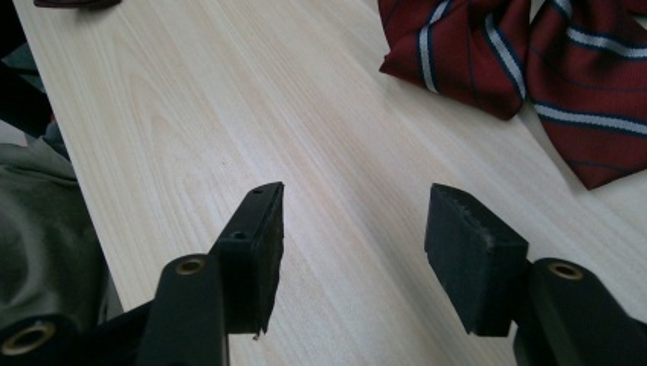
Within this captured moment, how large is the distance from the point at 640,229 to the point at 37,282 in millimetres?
360

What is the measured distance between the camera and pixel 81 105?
0.239 metres

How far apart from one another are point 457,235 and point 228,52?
186mm

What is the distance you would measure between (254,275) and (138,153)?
0.181 metres

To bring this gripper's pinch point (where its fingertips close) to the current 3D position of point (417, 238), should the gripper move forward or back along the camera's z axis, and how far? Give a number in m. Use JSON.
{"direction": "forward", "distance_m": 0.041}

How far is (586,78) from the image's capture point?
14.6cm

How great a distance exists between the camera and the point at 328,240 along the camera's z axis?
0.543 ft

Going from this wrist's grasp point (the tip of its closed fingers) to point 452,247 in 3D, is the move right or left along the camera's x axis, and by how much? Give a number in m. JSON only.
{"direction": "right", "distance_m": 0.025}

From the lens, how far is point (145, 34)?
0.780ft

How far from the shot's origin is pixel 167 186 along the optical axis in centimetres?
20.1

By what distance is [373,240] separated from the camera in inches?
6.28

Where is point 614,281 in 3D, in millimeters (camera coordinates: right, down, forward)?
(114, 39, 130)

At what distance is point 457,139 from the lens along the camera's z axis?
0.522 ft

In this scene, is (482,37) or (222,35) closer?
(482,37)

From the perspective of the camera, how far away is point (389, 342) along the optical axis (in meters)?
0.147

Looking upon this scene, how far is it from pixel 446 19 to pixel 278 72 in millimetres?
97

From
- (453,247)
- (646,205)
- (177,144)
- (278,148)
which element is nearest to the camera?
(453,247)

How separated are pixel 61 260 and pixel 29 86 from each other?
333 mm

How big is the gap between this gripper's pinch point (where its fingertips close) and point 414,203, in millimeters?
57

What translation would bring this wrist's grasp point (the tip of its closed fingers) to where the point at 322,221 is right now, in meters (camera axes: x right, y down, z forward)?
(-0.009, 0.013, 0.056)

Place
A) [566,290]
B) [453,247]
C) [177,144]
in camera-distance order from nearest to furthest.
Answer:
[566,290] → [453,247] → [177,144]

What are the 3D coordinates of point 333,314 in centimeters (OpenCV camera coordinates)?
(0.5, 6.3, 15.7)

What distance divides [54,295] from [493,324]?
297 millimetres

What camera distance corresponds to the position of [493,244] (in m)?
0.069

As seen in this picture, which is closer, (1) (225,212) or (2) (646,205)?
(2) (646,205)

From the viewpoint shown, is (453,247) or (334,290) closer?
(453,247)

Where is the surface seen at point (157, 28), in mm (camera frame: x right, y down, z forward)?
(-118, -111, 236)
